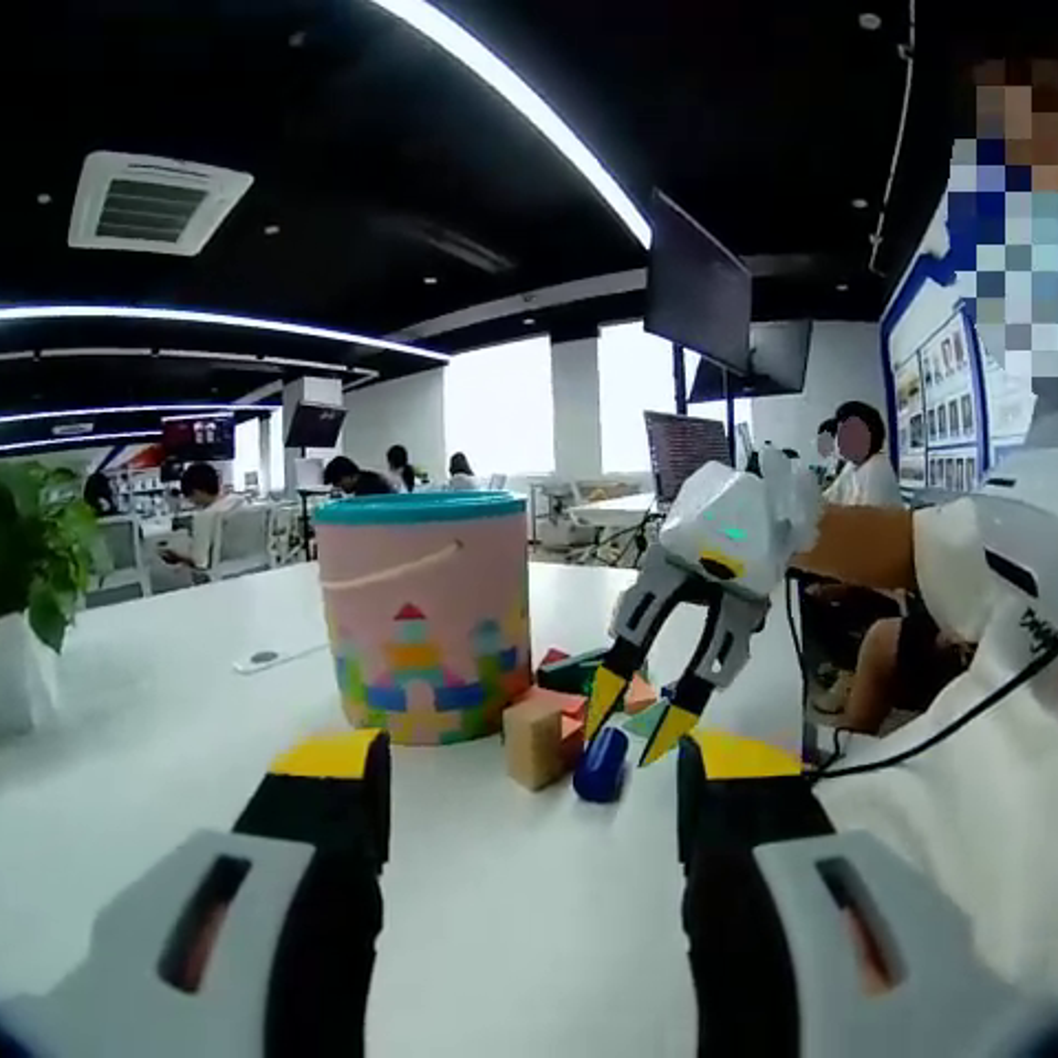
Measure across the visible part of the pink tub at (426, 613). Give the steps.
Actual span ≈ 17.3 cm
Edge pixels: (328, 622), (528, 613)
Span in pixels = √((528 − 328)² + (622 − 613)²) = 200 px
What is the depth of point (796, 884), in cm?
4.5
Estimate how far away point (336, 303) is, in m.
4.041
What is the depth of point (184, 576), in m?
2.321
